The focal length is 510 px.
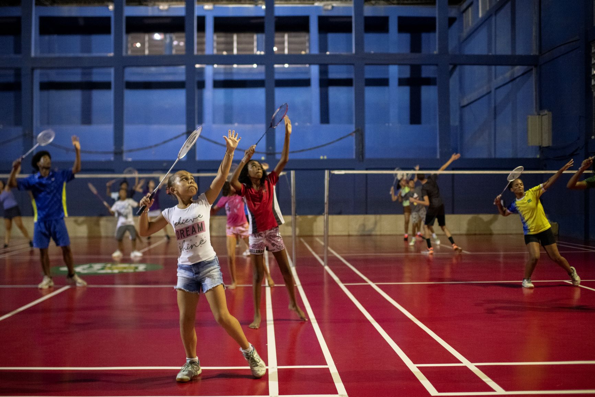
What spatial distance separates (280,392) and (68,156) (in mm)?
20517

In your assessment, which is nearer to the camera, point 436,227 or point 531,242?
point 531,242

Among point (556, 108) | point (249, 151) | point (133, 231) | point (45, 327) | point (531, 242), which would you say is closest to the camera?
point (249, 151)

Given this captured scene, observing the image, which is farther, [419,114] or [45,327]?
[419,114]

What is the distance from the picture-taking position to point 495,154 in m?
21.9

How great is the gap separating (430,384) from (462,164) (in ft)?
57.8

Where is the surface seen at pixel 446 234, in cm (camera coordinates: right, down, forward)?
(380, 91, 1311)

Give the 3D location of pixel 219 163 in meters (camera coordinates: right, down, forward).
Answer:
(-3.03, -1.36, 20.00)

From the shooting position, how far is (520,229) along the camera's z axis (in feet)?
62.8

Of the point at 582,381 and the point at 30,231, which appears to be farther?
the point at 30,231

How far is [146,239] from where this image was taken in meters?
18.1

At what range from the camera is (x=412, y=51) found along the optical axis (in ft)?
77.8

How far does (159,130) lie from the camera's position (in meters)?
21.9

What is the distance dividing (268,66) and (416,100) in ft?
22.8

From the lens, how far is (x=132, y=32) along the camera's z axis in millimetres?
23922

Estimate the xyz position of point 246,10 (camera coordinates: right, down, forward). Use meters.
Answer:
(-2.26, -8.40, 22.97)

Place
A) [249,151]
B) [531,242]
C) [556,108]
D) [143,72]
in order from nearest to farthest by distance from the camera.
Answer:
[249,151] < [531,242] < [556,108] < [143,72]

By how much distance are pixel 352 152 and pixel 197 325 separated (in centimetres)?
1617

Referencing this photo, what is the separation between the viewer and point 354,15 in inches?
808

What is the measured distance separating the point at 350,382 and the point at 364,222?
15834mm

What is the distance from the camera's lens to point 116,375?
172 inches

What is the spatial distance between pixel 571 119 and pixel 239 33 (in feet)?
47.0

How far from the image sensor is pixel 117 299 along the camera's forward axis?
7.69 meters
